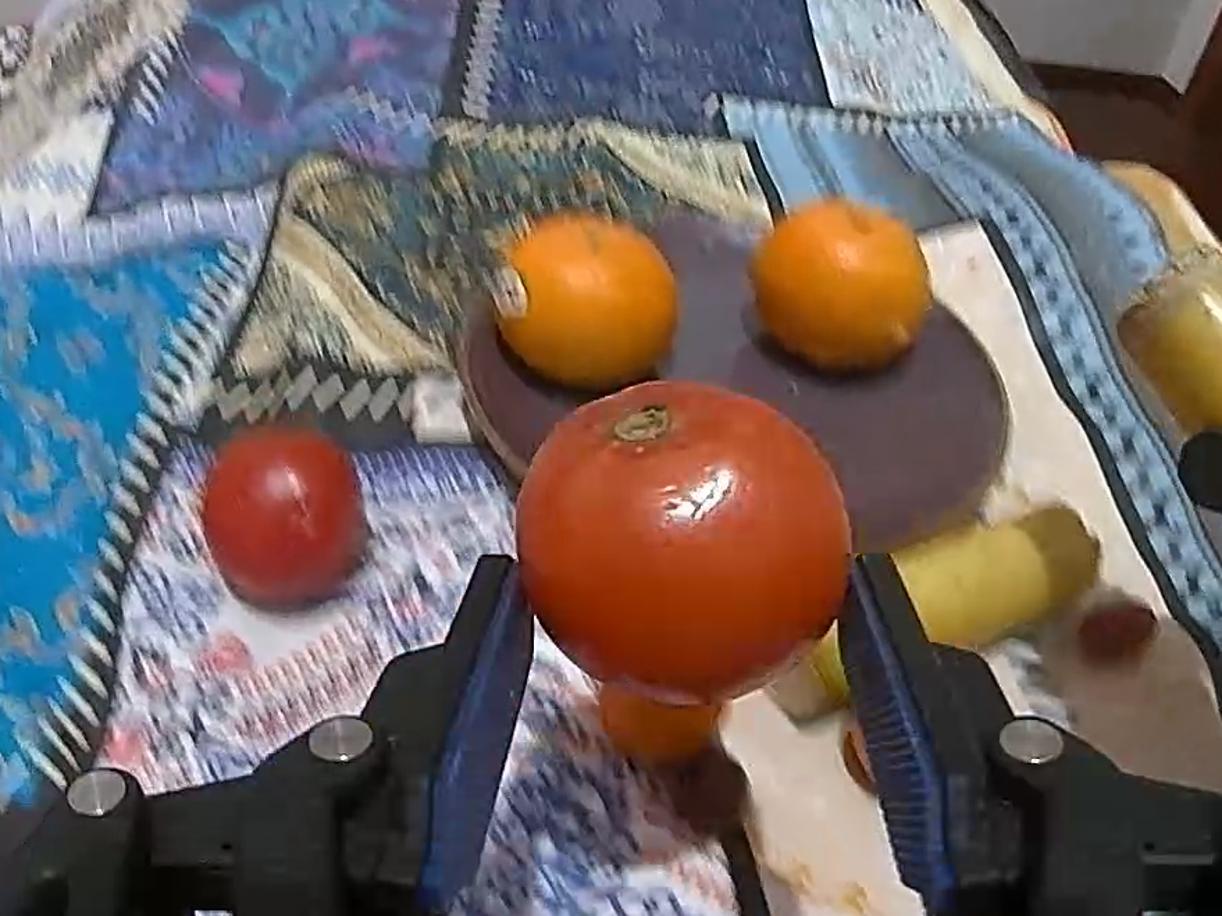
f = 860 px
Prompt: With depth measured from the camera, does `depth(the large red tomato at x=684, y=527) > depth(the small orange at x=838, y=275)` hold?
Response: no

Prompt: If the rule is 'grab the small orange at x=838, y=275 unless it is closer to the camera than the large red tomato at x=684, y=527', should the small orange at x=838, y=275 be grabbed?
Response: yes

